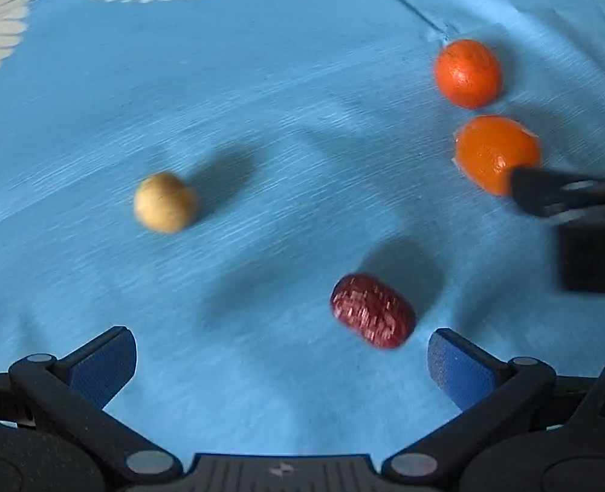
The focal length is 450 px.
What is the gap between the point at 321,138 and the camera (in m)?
0.20

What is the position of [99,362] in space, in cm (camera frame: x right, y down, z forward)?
(-5.3, 3.2, 10.8)

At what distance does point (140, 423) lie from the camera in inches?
5.80

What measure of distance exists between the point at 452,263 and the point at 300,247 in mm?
61

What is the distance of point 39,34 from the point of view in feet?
0.85

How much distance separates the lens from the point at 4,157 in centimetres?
20.8

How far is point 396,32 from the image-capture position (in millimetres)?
238

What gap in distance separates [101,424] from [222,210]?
5.01 inches

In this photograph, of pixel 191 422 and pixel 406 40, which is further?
pixel 406 40

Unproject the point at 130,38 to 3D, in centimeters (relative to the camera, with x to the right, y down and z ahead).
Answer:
(-10.8, -13.0, 24.7)

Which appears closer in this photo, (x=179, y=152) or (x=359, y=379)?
(x=359, y=379)

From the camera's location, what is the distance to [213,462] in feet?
0.20

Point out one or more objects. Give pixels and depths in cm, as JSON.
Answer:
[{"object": "dark red date", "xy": [372, 310], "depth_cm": 15.3}, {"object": "blue cloth", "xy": [268, 91], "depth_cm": 21.9}, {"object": "tan round fruit", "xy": [165, 203], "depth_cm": 17.1}]

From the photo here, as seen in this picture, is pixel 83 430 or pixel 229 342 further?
pixel 229 342

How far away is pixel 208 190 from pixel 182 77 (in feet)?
0.26

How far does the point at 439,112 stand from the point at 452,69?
0.02 meters

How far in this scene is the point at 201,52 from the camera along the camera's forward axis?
9.29 inches

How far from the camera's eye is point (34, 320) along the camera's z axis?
16.6 cm
